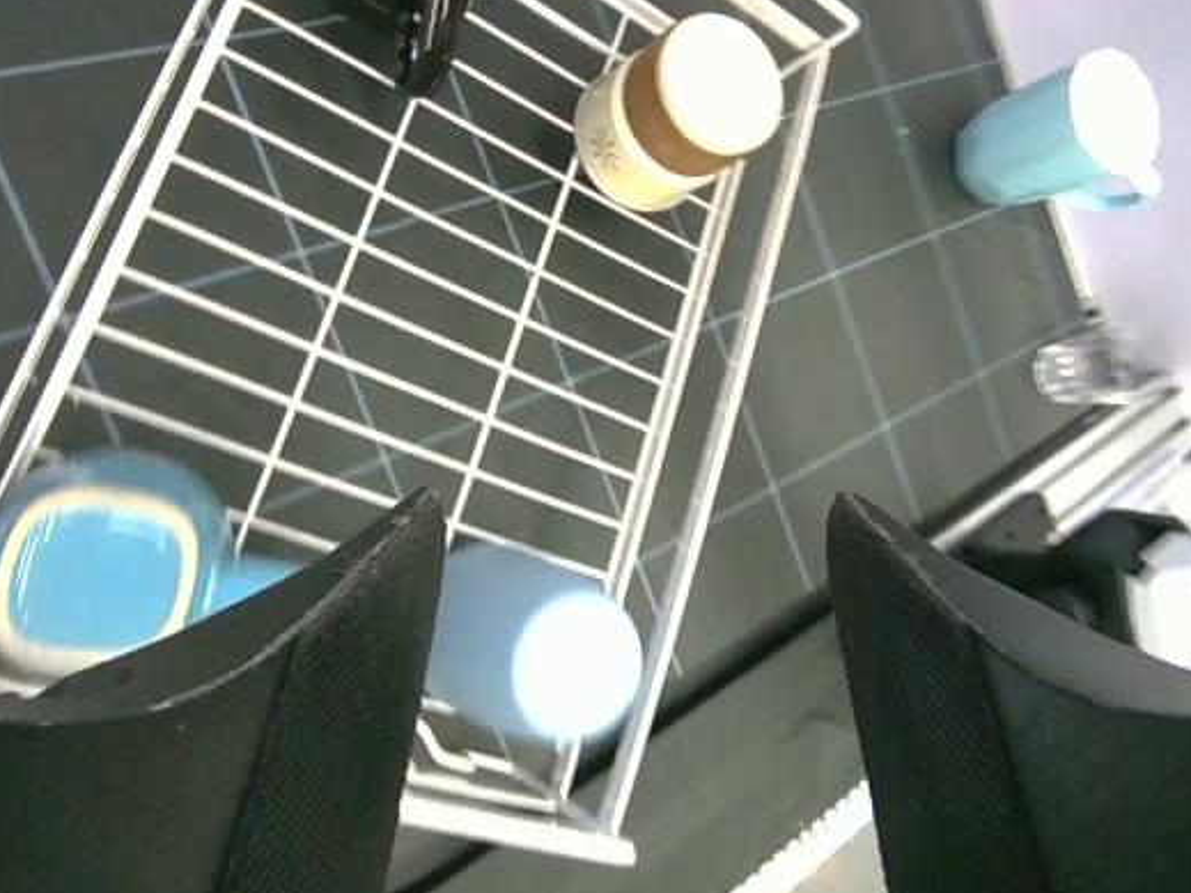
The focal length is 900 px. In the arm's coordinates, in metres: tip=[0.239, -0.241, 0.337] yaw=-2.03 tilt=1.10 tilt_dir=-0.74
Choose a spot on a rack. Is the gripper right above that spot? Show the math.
Rack: at (343, 292)
Going straight down, the gripper lands at: (314, 530)
Offset right in the image ~ 0.005 m
Offset up in the image ~ 0.115 m
Image right, in the arm's axes = (cos(yaw), sin(yaw)) = (cos(-2.03), sin(-2.03)) = (-0.443, -0.896)
Image up, in the arm's axes = (-sin(yaw), cos(yaw)) = (0.896, -0.443)
Move = offset right * image right + offset up * image up = 0.005 * (-0.443, -0.896) + 0.115 * (0.896, -0.443) = (0.101, -0.055) m
Target = tip + move = (0.239, -0.241) + (0.101, -0.055) = (0.340, -0.296) m
Distance to move = sqrt(0.101**2 + (-0.055)**2) = 0.115 m
Lined up (within 0.02 m)? 0.115 >= 0.02, so no
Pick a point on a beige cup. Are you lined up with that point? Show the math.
Beige cup: at (694, 102)
Going straight down, the gripper lands at: (314, 530)
Offset right in the image ~ 0.128 m
Offset up in the image ~ 0.187 m
Image right, in the arm's axes = (cos(yaw), sin(yaw)) = (cos(-2.03), sin(-2.03)) = (-0.443, -0.896)
Image up, in the arm's axes = (-sin(yaw), cos(yaw)) = (0.896, -0.443)
Move = offset right * image right + offset up * image up = 0.128 * (-0.443, -0.896) + 0.187 * (0.896, -0.443) = (0.111, -0.198) m
Target = tip + move = (0.239, -0.241) + (0.111, -0.198) = (0.350, -0.439) m
Distance to move = sqrt(0.111**2 + (-0.198)**2) = 0.227 m
Lined up (within 0.02 m)? 0.227 >= 0.02, so no
